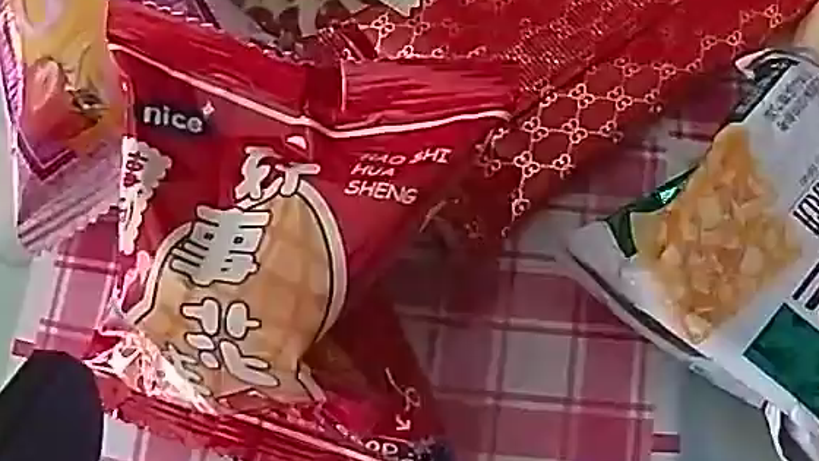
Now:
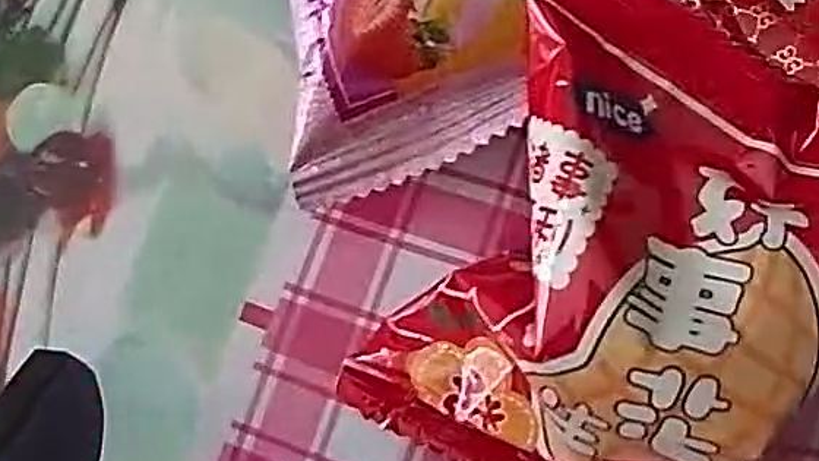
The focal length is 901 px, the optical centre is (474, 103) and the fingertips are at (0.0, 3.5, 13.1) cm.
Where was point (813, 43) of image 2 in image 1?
[429, 37]
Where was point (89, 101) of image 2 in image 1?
out of view
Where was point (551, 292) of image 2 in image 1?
[126, 258]
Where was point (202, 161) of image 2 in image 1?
out of view
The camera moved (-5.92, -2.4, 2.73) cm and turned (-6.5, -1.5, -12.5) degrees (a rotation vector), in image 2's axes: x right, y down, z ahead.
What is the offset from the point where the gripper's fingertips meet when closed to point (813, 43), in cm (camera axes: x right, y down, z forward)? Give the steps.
Same point in image 1: (429, 37)
Lens distortion: large, but it has little effect on this depth
Corrected for the turn = (429, 37) rotated by (6.5, 1.5, 12.5) degrees = (479, -72)
Parallax in x = 479 - 813 = -334 px
Pixels from centre = 479 - 474 = 5 px
Depth = (focal length * move right - pixels from centre * move ahead) / parallax = (901 * (-5.92) - 5 * 2.73) / (-334) = (-5333.92 - 13.65) / (-334) = -5347.57 / (-334) = 16.0 cm
Right of the camera: about 6.4 cm
Down from the camera: about -1.1 cm
Offset = (right, down, depth) - fingertips = (6.4, -1.1, 16.0) - (0.0, 3.5, 13.1) = (6.4, -4.6, 2.9) cm
Between the fingers? no
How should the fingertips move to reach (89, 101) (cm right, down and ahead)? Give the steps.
Same point in image 1: out of view, so can't triangulate
Depth: about 15.4 cm
Right of the camera: about -7.0 cm
Down from the camera: about 0.0 cm
Offset = (right, down, depth) - fingertips = (-7.0, 0.0, 15.4) - (0.0, 3.5, 13.1) = (-7.0, -3.5, 2.3) cm
Between the fingers? no
